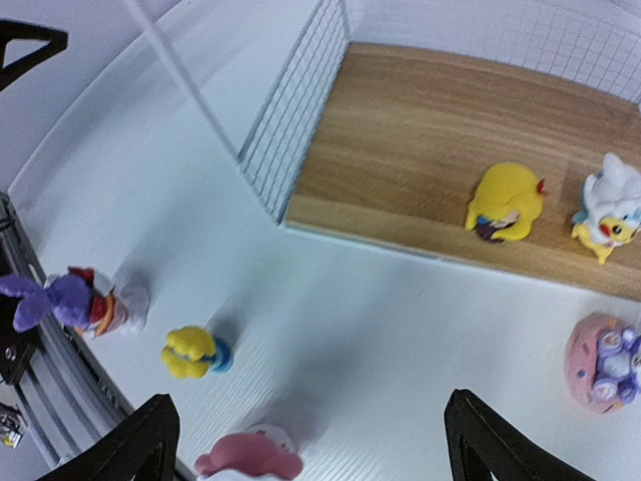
[request] If the picture were flipped upside down, would the small yellow toy near (190, 353) be above the white-and-yellow toy near (608, 210)?
[reply] Yes.
[request] Taking horizontal pixel position as a number rising toward the right, does the small yellow toy near (190, 353) score higher than the purple bunny near (65, 300)?
[reply] Yes.
[request] Seen from the camera, would moving leftward make the gripper's sideways miss of the white-and-yellow toy near (608, 210) worse?
[reply] Yes.
[request] Plotting raw top-origin pixel (x, y) centers on a standard y-up chart, which point sits nearer the chart's bottom, the white-and-yellow toy near (608, 210) or the purple bunny near (65, 300)?
[reply] The white-and-yellow toy.
[request] Suppose a gust pushed the white-and-yellow toy near (608, 210) rightward in the camera's view. Would that bring it nearer to the small yellow toy near (190, 353) side to side?
[reply] No.
[request] Seen through the back of a slide of this image, which side holds the purple bunny near (65, 300), left or right?
[reply] Right.
